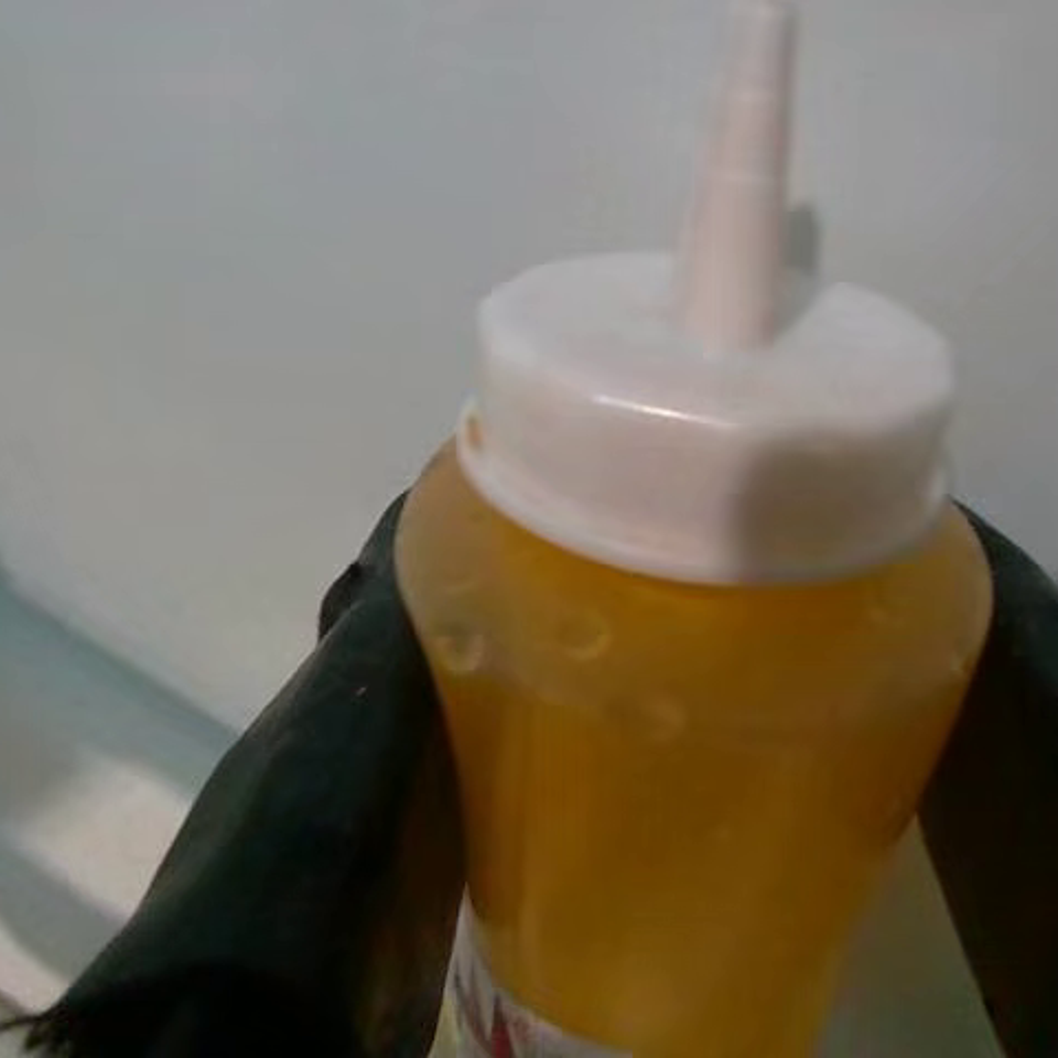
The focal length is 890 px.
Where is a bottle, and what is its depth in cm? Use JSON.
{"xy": [693, 574], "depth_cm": 5.9}
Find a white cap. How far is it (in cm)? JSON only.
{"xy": [679, 430], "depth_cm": 5.6}
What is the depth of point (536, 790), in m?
0.063
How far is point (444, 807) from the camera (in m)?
0.064
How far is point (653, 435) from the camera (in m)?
0.057
